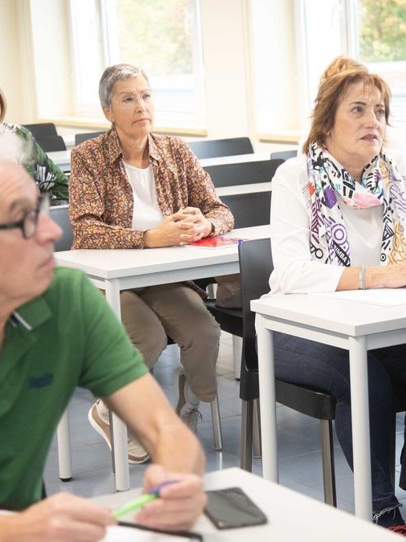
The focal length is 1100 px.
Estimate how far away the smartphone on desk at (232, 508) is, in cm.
148.3
